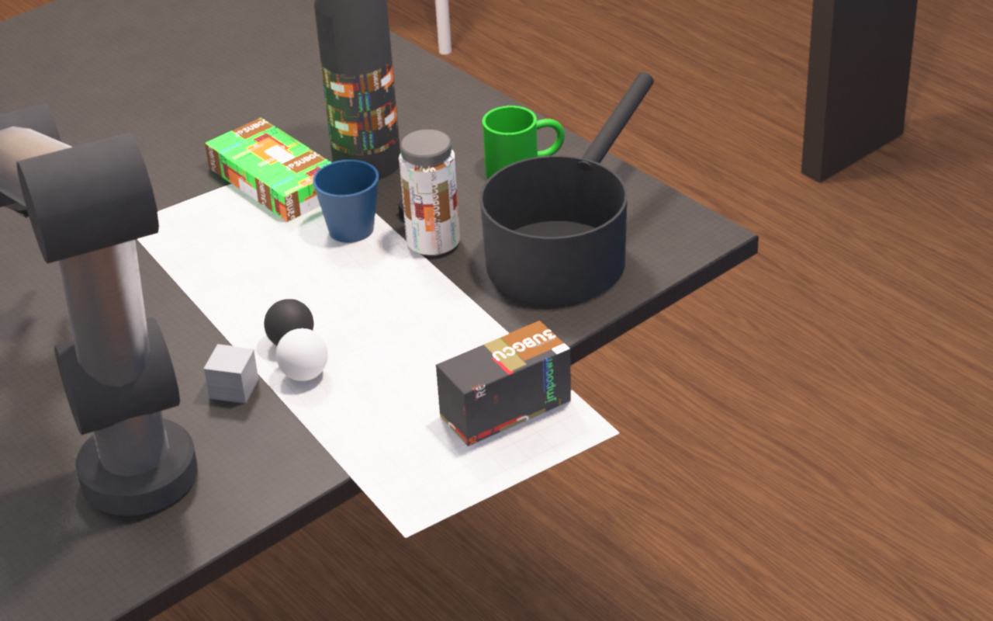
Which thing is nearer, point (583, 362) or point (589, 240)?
point (589, 240)

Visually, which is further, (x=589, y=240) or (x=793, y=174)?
(x=793, y=174)

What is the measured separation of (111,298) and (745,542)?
1.441 meters

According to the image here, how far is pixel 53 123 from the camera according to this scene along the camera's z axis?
6.094 feet

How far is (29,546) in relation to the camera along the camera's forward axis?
1818mm

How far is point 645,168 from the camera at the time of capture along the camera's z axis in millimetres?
3679

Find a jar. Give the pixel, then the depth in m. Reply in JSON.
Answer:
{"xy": [429, 192], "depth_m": 2.114}

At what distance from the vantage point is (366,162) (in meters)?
2.206

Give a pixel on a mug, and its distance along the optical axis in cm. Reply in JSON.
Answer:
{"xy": [514, 137], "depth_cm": 224.3}

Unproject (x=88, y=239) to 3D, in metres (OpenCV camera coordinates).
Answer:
(-0.350, -0.061, 1.568)

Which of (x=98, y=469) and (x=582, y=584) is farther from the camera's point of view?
(x=582, y=584)

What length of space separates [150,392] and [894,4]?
2146mm

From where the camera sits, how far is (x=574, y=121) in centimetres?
383.3

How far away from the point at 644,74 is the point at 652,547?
34.91 inches

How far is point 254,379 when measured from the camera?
6.556ft

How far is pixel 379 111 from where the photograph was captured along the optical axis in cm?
225.8

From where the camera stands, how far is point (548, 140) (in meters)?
2.370

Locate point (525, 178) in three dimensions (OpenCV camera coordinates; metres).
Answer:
(0.035, -0.158, 2.174)

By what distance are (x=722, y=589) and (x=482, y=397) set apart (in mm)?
1009
